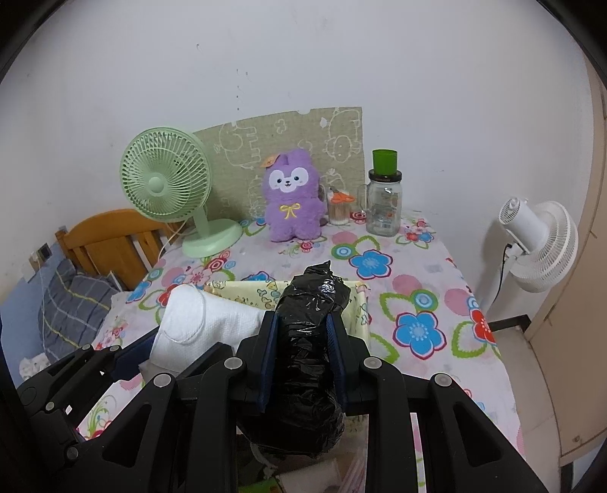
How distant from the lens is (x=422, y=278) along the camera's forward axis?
1.227 ft

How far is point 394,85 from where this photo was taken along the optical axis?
1.346 ft

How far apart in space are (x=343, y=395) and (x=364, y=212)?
574 millimetres

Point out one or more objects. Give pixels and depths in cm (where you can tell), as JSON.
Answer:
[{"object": "purple plush toy", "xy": [290, 201], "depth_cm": 49.5}, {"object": "glass mug jar", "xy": [384, 209]}, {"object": "green fan", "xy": [167, 186], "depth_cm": 38.1}, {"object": "table", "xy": [436, 273], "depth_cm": 37.7}]

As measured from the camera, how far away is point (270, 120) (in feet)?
1.638

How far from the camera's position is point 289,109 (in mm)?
480

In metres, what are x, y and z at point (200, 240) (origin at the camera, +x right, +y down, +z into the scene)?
(-0.256, -0.050, 0.556)

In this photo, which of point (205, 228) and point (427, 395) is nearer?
point (427, 395)

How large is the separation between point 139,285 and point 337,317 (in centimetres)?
54.2

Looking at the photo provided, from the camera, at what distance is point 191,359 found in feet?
0.355

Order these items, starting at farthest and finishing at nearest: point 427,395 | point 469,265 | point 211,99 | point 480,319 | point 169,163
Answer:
point 469,265 → point 211,99 → point 169,163 → point 480,319 → point 427,395

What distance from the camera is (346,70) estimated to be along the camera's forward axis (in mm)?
406

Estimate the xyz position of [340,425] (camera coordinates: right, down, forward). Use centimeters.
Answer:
(1.9, 8.3, 9.5)

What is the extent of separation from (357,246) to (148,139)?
0.478 metres

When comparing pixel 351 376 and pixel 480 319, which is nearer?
pixel 351 376

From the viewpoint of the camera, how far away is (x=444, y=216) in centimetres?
59.4

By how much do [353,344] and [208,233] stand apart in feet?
1.796

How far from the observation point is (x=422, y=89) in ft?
1.318
